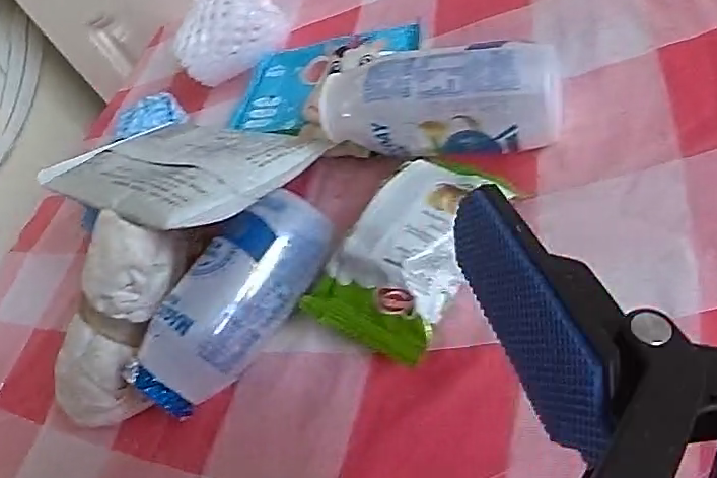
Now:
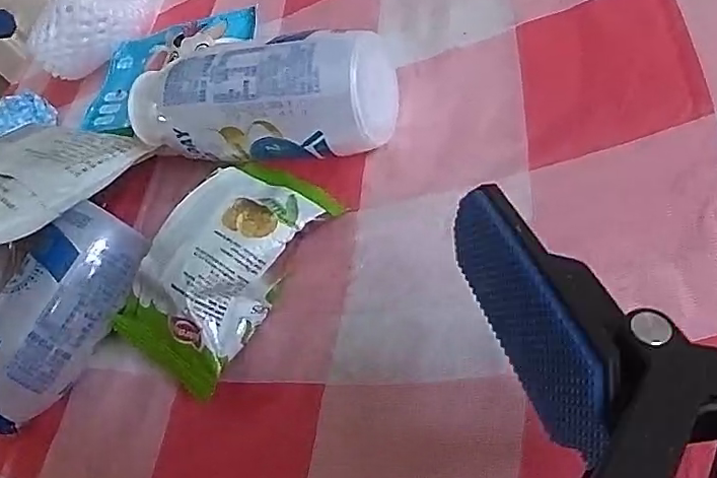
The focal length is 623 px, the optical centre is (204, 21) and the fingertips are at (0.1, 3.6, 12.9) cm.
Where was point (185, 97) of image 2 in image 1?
[388, 94]
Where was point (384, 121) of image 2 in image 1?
[556, 122]
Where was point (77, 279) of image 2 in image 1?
[275, 260]
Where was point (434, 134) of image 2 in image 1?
[597, 133]
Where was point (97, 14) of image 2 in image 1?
[253, 23]
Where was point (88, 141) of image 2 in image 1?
[257, 138]
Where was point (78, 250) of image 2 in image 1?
[277, 233]
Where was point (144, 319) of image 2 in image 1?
[341, 296]
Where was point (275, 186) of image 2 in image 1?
[465, 175]
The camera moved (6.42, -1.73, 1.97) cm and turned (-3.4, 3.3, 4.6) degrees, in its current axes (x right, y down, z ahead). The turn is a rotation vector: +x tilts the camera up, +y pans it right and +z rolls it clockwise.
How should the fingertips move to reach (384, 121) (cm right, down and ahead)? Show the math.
Same point in image 1: (556, 122)
Lens distortion: too large to triangulate
Depth by eye: about 19.0 cm
Right of the camera: about 5.7 cm
Down from the camera: about 3.2 cm
From the fingertips = (right, down, depth) - fingertips = (5.7, 3.2, 19.0) - (0.1, 3.6, 12.9) = (5.6, -0.4, 6.1) cm
Would the fingertips close on that exact spot? no
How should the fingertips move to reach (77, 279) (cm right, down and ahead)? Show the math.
Same point in image 1: (275, 260)
Lens distortion: too large to triangulate
Depth by eye: about 20.0 cm
Right of the camera: about -4.4 cm
Down from the camera: about 9.0 cm
From the fingertips = (right, down, depth) - fingertips = (-4.4, 9.0, 20.0) - (0.1, 3.6, 12.9) = (-4.5, 5.4, 7.1) cm
Would the fingertips close on that exact spot? no
